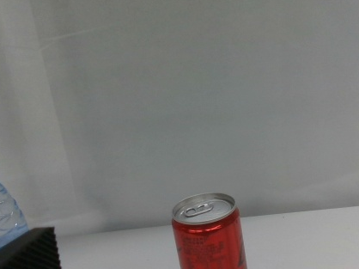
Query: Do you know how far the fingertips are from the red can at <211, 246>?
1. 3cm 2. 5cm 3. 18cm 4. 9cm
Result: 3
